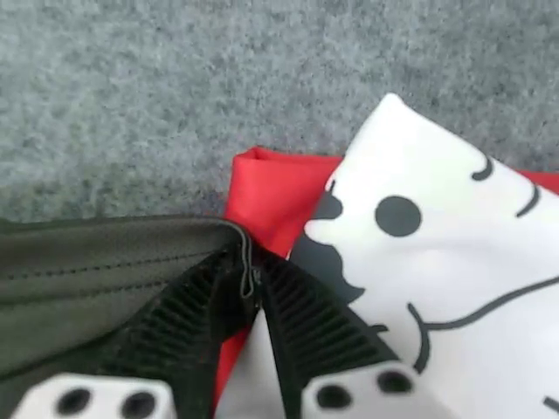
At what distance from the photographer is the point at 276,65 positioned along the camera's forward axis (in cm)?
12.3

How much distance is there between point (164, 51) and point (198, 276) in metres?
0.067

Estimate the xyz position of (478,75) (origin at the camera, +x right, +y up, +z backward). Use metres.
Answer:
(0.067, 0.043, -0.132)

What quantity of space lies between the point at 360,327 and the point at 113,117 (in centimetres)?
9.1

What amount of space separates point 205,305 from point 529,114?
0.409 ft

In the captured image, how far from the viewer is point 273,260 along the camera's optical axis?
113mm

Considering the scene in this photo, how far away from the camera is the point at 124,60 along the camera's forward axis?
0.117m

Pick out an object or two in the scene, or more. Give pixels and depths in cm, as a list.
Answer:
- dark green shirt [104, 271]: 11.7 cm

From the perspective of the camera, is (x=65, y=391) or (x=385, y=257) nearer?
(x=65, y=391)

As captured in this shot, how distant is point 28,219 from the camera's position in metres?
0.120

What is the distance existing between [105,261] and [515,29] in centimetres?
15.1

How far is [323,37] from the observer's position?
12.3 centimetres

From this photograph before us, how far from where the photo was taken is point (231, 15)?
0.391 feet

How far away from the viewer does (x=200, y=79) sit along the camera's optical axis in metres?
0.120

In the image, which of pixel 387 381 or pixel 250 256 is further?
pixel 250 256

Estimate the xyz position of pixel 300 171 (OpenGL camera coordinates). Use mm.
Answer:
(7, 9, -111)

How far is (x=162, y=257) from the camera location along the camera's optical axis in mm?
118

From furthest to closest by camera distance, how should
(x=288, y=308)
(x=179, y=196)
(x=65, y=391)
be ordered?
(x=179, y=196)
(x=288, y=308)
(x=65, y=391)
